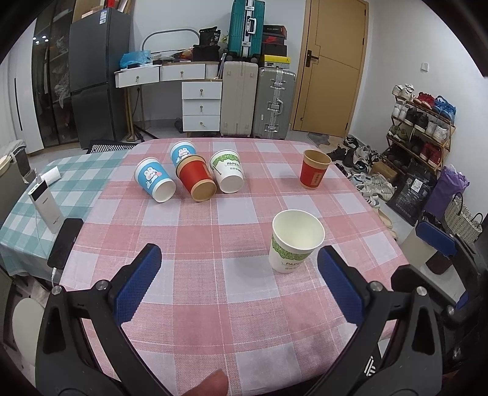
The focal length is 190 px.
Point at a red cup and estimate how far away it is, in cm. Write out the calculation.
Position in the image: (192, 171)
Opposite edges: (184, 158), (211, 197)
Size in the image = √((211 − 184)² + (197 − 158)²) = 47 px
Physical size ≈ 10.4 cm
Depth = focal length × physical size / size in the image = 190 × 10.4 / 47 = 42.0 cm
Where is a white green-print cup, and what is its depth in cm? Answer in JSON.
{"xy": [226, 165], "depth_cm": 41.3}
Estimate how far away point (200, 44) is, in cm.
125.5
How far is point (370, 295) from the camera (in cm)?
6.1
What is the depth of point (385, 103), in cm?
161.8
